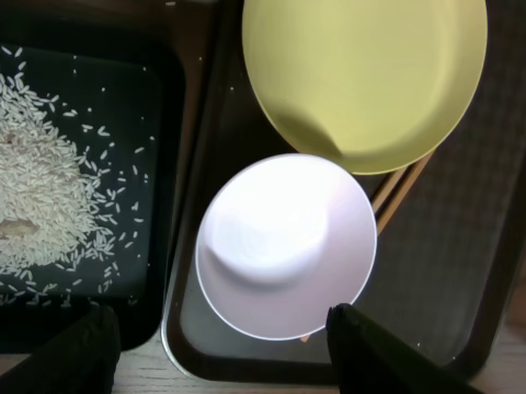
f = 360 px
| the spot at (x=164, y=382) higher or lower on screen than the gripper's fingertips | lower |
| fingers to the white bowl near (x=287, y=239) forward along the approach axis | 15.5 cm |
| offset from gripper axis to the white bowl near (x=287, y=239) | 5.0 cm to the right, then 7.3 cm down |
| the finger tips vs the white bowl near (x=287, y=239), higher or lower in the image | lower |
